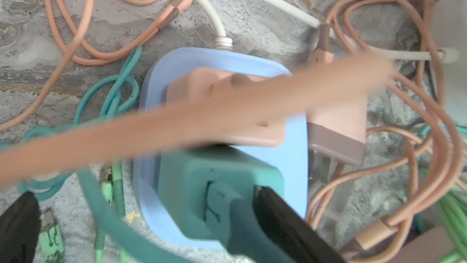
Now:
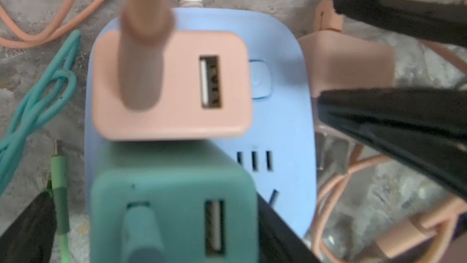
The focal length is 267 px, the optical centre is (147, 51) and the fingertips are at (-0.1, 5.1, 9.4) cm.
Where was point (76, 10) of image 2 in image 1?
[134, 37]
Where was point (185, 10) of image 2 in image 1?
[221, 52]
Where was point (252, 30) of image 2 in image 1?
[275, 69]
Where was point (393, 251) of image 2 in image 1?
[367, 243]
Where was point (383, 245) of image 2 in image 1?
[360, 239]
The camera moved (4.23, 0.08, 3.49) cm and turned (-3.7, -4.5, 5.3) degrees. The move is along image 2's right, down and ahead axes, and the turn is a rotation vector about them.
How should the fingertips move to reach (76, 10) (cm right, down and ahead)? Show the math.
Same point in image 1: (134, 37)
Lens distortion: small
Without the rotation = (134, 37) rotated by (3.7, 4.5, -5.3) degrees = (153, 20)
Shift in x = 153 − 76 = 77 px
Pixels from centre = 153 − 147 = 6 px
Depth = (focal length × move right − pixels from centre × move ahead) ÷ shift = (267 × 4.23 − 6 × 3.49) ÷ 77 = (1129.41 − 20.94) ÷ 77 = 1108.47 ÷ 77 = 14.4 cm
Right of the camera = (x − centre x) × depth ÷ focal length = (76 − 147) × 14.4 ÷ 267 = -3.8 cm
Down from the camera = (y − centre y) × depth ÷ focal length = (10 − 51) × 14.4 ÷ 267 = -2.2 cm
Offset = (right, down, depth) − fingertips = (-3.8, -2.2, 14.4) − (-0.1, 5.1, 9.4) = (-3.7, -7.3, 5.0) cm
If I closed now, would that point be between the fingertips? no
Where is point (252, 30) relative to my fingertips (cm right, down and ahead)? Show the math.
Same point in image 1: (275, 69)
Lens distortion: small
Without the rotation = (275, 69) rotated by (3.7, 4.5, -5.3) degrees = (302, 39)
Shift in x = 302 − 252 = 50 px
Pixels from centre = 302 − 147 = 155 px
Depth = (focal length × move right − pixels from centre × move ahead) ÷ shift = (267 × 4.23 − 155 × 3.49) ÷ 50 = (1129.41 − 540.95) ÷ 50 = 588.46 ÷ 50 = 11.8 cm
Right of the camera = (x − centre x) × depth ÷ focal length = (252 − 147) × 11.8 ÷ 267 = 4.6 cm
Down from the camera = (y − centre y) × depth ÷ focal length = (30 − 51) × 11.8 ÷ 267 = -0.9 cm
Offset = (right, down, depth) − fingertips = (4.6, -0.9, 11.8) − (-0.1, 5.1, 9.4) = (4.7, -6.0, 2.4) cm
If I closed now, would that point be between the fingertips? no
